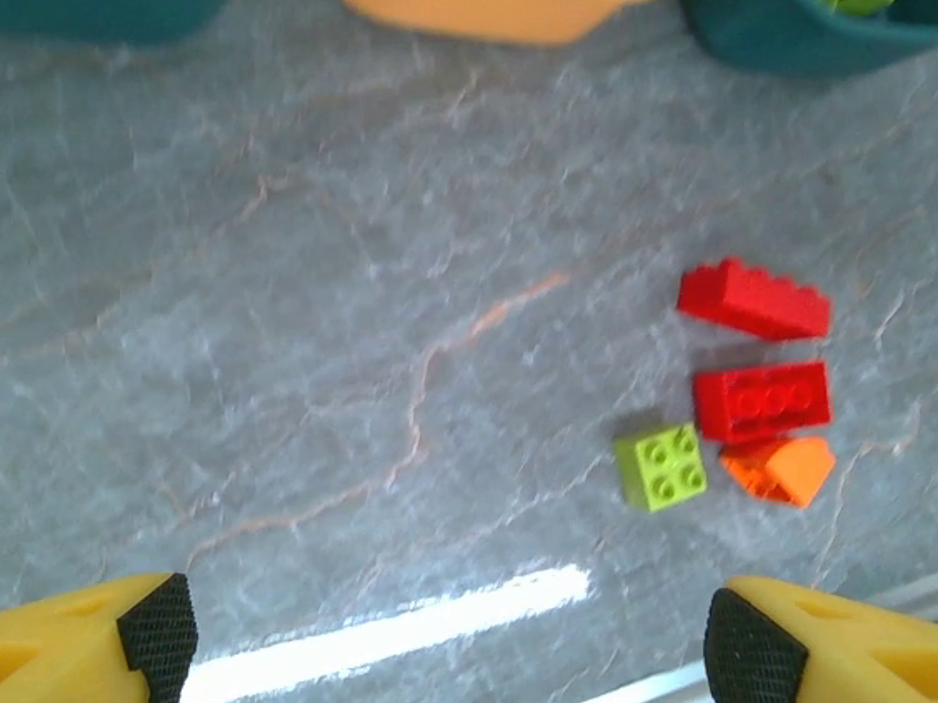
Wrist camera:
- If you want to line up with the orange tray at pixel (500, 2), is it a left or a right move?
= right
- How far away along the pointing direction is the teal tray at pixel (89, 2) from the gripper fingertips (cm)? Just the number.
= 15.6
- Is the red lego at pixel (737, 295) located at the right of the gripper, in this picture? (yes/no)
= Yes
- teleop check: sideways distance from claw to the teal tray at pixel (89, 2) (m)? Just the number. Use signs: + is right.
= -0.111
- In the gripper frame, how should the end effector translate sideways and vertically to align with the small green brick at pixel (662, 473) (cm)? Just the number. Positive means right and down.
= 9.4, 9.8
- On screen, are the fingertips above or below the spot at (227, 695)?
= Above
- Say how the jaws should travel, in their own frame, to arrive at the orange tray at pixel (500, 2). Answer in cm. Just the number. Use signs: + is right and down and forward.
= 1.8, -8.7, 20.9
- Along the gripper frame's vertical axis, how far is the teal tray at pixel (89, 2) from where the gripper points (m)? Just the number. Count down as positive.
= -0.085
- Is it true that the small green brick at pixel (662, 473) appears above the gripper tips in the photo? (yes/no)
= Yes
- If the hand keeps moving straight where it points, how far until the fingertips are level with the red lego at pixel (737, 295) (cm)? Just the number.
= 20.8
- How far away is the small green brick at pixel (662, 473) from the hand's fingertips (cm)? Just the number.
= 21.8
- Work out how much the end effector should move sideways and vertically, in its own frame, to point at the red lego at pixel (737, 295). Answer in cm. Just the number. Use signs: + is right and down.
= 12.7, 2.8
